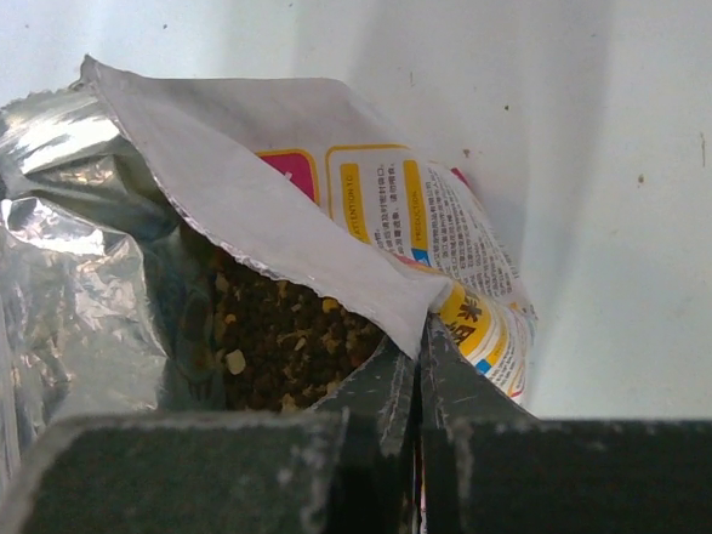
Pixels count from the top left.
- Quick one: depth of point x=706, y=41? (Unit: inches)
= 13.6
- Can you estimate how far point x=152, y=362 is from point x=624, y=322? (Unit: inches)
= 11.6
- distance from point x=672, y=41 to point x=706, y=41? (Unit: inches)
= 0.9
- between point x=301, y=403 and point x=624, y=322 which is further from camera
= point x=624, y=322
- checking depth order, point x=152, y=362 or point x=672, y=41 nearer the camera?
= point x=152, y=362
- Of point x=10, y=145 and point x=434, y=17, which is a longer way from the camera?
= point x=434, y=17
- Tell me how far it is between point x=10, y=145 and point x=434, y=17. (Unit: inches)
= 14.1
